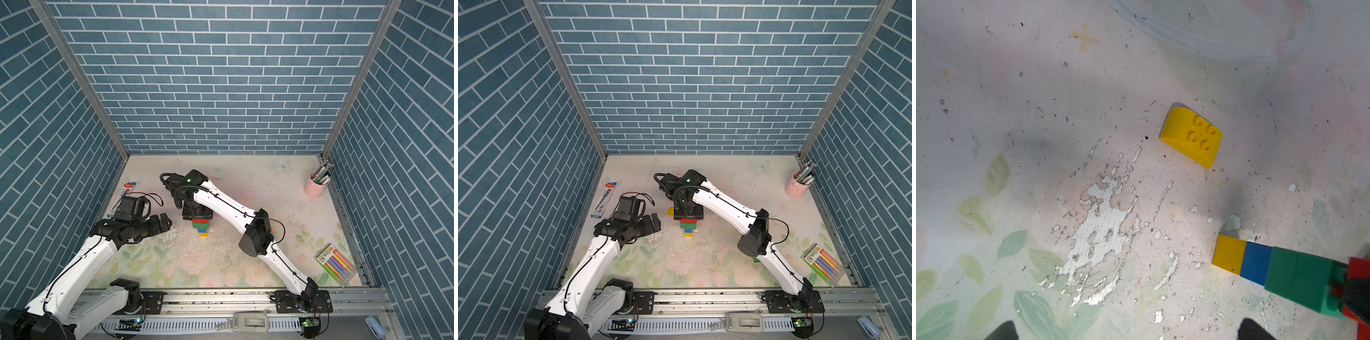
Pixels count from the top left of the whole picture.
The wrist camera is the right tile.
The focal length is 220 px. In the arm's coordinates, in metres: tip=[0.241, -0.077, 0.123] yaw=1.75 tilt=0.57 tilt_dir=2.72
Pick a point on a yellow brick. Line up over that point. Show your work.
Yellow brick: at (1191, 136)
Going straight down, the gripper lands at: (1084, 256)
Gap right in the image ~ 0.097 m
Gap up in the image ~ 0.101 m
Image right, in the arm's axes = (cos(yaw), sin(yaw)) = (cos(1.75), sin(1.75)) = (-0.178, 0.984)
Image up, in the arm's axes = (-sin(yaw), cos(yaw)) = (-0.984, -0.178)
Move = gap right * image right + gap up * image up = 0.097 * (-0.178, 0.984) + 0.101 * (-0.984, -0.178) = (-0.117, 0.077) m
Goal = tip + move = (0.241, -0.077) + (-0.117, 0.077) = (0.124, 0.000) m
Distance to move = sqrt((-0.117)**2 + 0.077**2) = 0.140 m
Lined up before moving (within 0.02 m)? 0.140 >= 0.02, so no
